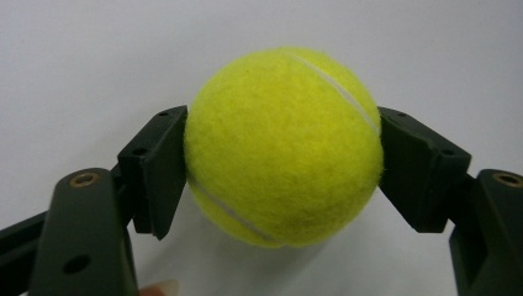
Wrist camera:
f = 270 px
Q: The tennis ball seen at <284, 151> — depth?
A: 7.4 cm
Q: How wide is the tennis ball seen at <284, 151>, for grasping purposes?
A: 6.5 cm
